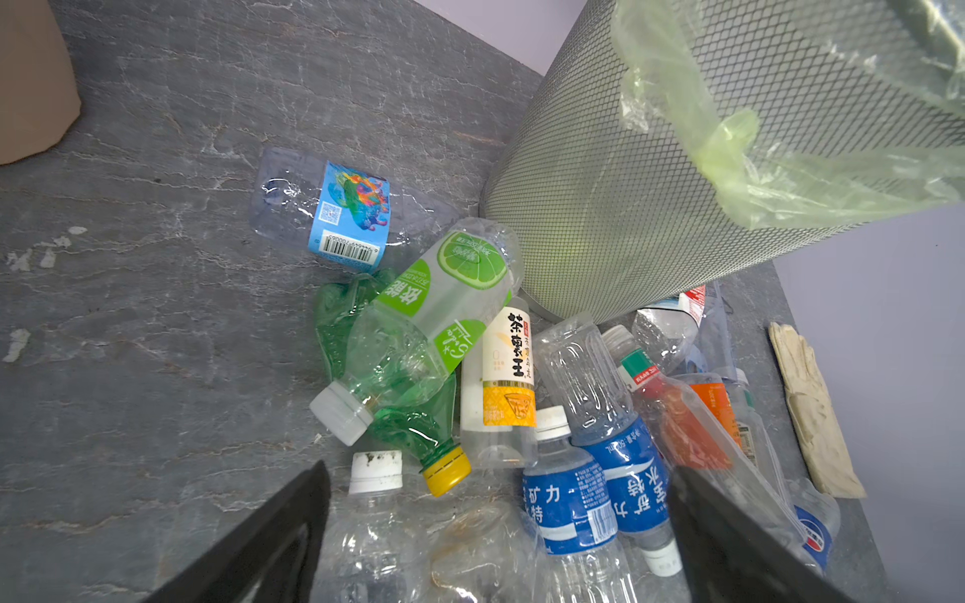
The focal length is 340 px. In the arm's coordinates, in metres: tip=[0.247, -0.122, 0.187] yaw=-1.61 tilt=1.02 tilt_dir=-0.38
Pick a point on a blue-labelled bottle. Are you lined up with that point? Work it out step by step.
Blue-labelled bottle: pixel (574, 365)
Spot straight below the gripper: (376, 487)
Error right in the picture ≈ 0.158 m
Error up in the picture ≈ 0.086 m
Picture right, in the arm's axes = (cos(yaw), sin(yaw)) = (cos(-1.61), sin(-1.61)) = (-0.039, -0.999)
Picture up, in the arm's axes = (-sin(yaw), cos(yaw)) = (0.999, -0.039)
Move = error right × picture right + error up × picture up = 0.158 × (-0.039, -0.999) + 0.086 × (0.999, -0.039) = (0.080, -0.161) m
Goal = tip + move = (0.247, -0.122) + (0.080, -0.161) = (0.327, -0.283) m
Length of the move = √(0.080² + (-0.161)²) = 0.180 m
Lined up (within 0.02 m)? 0.180 ≥ 0.02, so no
